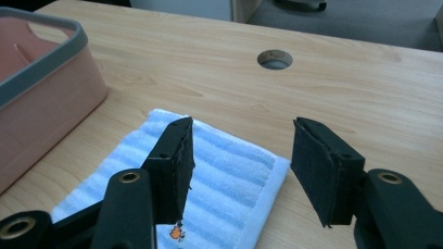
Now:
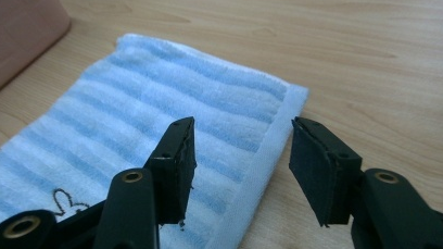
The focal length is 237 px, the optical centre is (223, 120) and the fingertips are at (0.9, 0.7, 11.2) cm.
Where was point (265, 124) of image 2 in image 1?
[259, 187]
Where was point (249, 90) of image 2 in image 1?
[248, 160]
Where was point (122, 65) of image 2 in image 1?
[153, 135]
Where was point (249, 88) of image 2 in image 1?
[248, 158]
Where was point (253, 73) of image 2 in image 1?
[251, 147]
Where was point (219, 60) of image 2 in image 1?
[227, 134]
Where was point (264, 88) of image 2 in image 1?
[259, 160]
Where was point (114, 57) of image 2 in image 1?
[147, 127]
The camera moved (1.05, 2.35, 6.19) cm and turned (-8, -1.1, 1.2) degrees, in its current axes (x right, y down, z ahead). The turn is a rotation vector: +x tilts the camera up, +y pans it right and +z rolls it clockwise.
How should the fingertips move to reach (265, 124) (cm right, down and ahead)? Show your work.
In image 1: (259, 187)
Lens distortion: small
Without the rotation = (259, 187) rotated by (8, 1.1, -1.2) degrees = (264, 152)
Disparity in y = 152 − 124 = 28 px
Pixels from centre = 152 − 120 = 32 px
Depth = (focal length × move down − pixels from centre × move ahead) / disparity = (237 × 2.35 − 32 × 6.19) / 28 = (556.95 − 198.08) / 28 = 358.87 / 28 = 12.8 cm
Right of the camera = (x − centre x) × depth / focal length = (265 − 223) × 12.8 / 237 = 2.3 cm
Down from the camera = (y − centre y) × depth / focal length = (124 − 120) × 12.8 / 237 = 0.2 cm
Offset = (right, down, depth) − fingertips = (2.3, 0.2, 12.8) − (0.9, 0.7, 11.2) = (1.4, -0.5, 1.6) cm
Between the fingers? no
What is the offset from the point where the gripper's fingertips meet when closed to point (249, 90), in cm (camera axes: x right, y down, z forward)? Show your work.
In image 1: (248, 160)
Lens distortion: small
Without the rotation = (248, 160) rotated by (8, 1.1, -1.2) degrees = (253, 126)
Disparity in y = 126 − 90 = 36 px
Pixels from centre = 126 − 120 = 6 px
Depth = (focal length × move down − pixels from centre × move ahead) / disparity = (237 × 2.35 − 6 × 6.19) / 36 = (556.95 − 37.14) / 36 = 519.81 / 36 = 14.4 cm
Right of the camera = (x − centre x) × depth / focal length = (249 − 223) × 14.4 / 237 = 1.6 cm
Down from the camera = (y − centre y) × depth / focal length = (90 − 120) × 14.4 / 237 = -1.8 cm
Offset = (right, down, depth) − fingertips = (1.6, -1.8, 14.4) − (0.9, 0.7, 11.2) = (0.7, -2.5, 3.2) cm
Between the fingers? no
